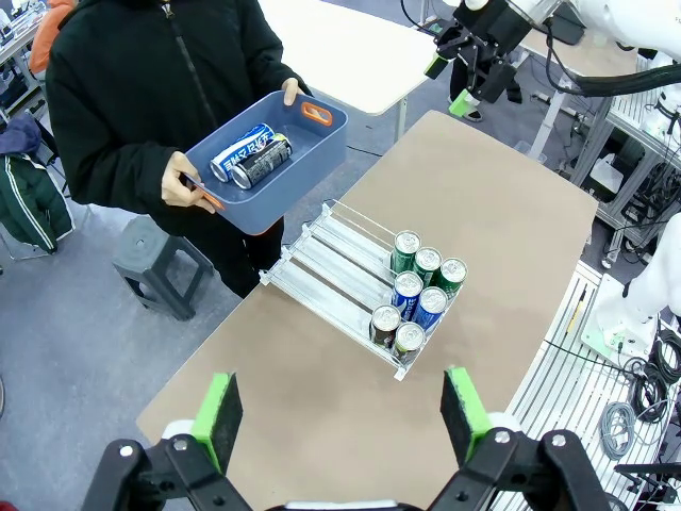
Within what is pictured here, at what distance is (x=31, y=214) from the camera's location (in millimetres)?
1566

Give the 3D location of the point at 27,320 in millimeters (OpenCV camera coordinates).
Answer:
(-1918, 387, 1743)

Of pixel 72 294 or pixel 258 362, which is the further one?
pixel 72 294

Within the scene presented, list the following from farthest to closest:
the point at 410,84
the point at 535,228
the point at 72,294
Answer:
the point at 72,294, the point at 410,84, the point at 535,228

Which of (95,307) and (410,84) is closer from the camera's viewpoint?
(410,84)

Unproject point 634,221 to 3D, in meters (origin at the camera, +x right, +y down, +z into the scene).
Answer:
(1.660, -0.201, 1.720)

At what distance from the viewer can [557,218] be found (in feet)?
2.999

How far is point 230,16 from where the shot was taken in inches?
26.17

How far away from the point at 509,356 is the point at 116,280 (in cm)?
196.7

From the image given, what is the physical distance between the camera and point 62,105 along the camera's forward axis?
0.522 meters

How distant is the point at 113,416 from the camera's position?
4.928 feet

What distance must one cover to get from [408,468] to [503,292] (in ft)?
1.446

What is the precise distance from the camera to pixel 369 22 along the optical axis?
57.35 inches

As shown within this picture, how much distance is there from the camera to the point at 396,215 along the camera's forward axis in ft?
3.046

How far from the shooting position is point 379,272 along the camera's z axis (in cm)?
85.1

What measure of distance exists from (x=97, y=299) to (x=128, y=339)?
1.122ft

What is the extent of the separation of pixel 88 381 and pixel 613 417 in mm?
2172

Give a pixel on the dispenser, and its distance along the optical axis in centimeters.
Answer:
(320, 267), 86.1 centimeters
